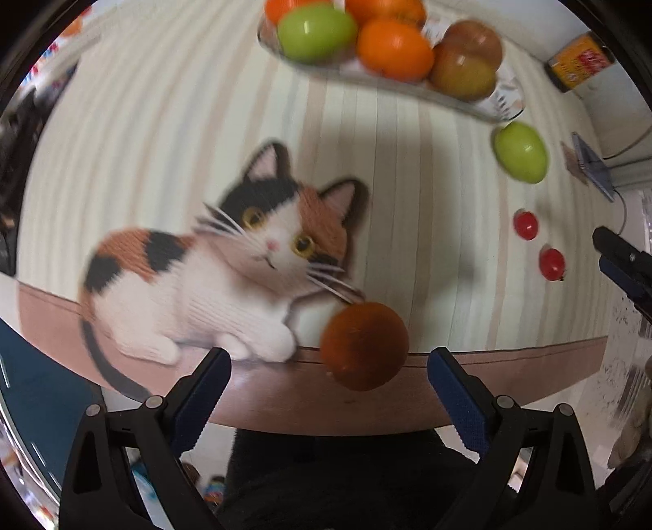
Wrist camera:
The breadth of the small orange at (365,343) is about five centimetres.
